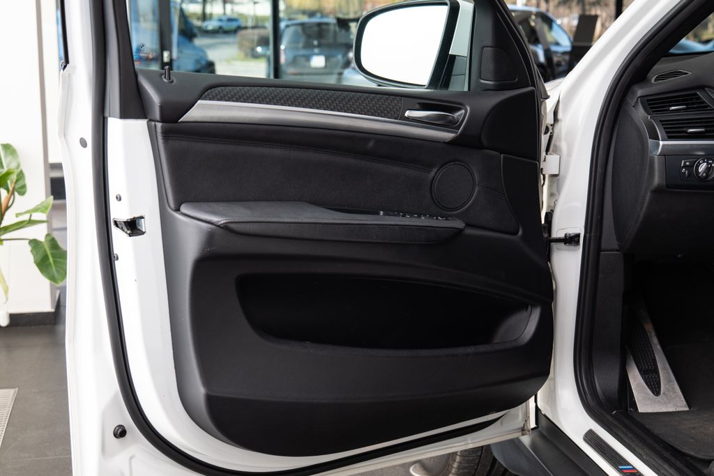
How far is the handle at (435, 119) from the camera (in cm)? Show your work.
Opposite edges: (404, 114), (459, 121)
True size ~ 11.7 cm
Apparent size = sqrt((459 - 404)**2 + (121 - 114)**2) = 55 px
Focal length ~ 990 px
Depth = focal length * true size / apparent size = 990 * 11.7 / 55 = 210.6 cm
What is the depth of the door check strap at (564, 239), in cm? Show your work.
Opposite edges: (547, 239), (580, 239)
True size ~ 7.5 cm
Apparent size = 580 - 547 = 33 px
Depth = focal length * true size / apparent size = 990 * 7.5 / 33 = 225.0 cm
